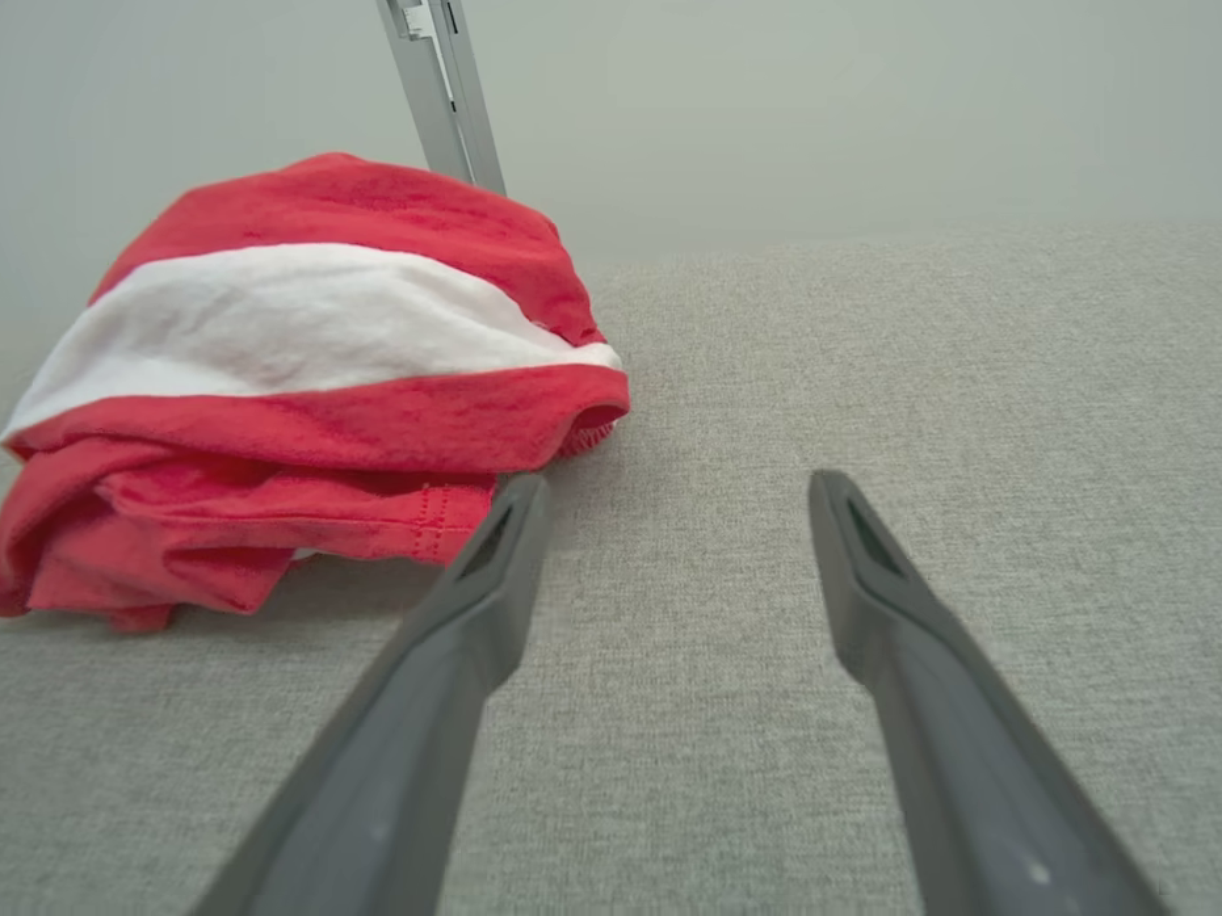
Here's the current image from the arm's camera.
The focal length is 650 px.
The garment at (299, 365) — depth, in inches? ~6.5 in
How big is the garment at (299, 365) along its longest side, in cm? ~17.8 cm
